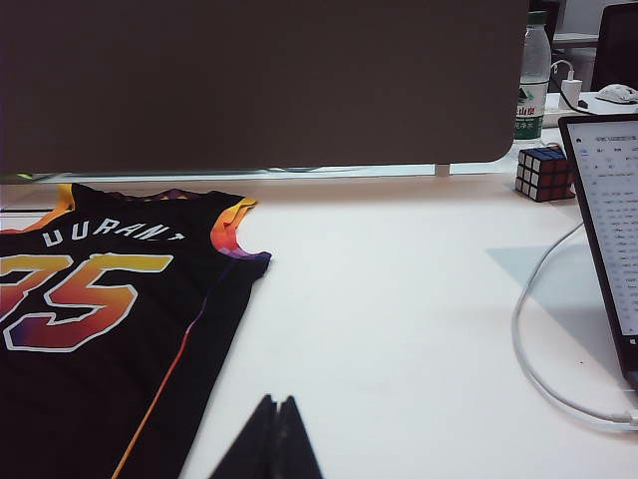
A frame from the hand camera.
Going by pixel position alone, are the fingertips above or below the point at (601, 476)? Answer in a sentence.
The fingertips appear above the point at (601, 476) in the camera image.
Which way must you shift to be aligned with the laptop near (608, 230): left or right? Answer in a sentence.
Measured against the claw, the laptop near (608, 230) lies right.
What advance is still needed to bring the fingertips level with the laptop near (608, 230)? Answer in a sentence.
Ignoring sideways offset, the laptop near (608, 230) is ahead of the fingertips along the approach axis by 9.2 in.
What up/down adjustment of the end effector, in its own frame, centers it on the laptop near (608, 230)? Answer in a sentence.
The TCP, moving up or down in the tool frame to center on the laptop near (608, 230), needs to go 3.5 in down.
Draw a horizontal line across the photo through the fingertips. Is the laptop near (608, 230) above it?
Yes.
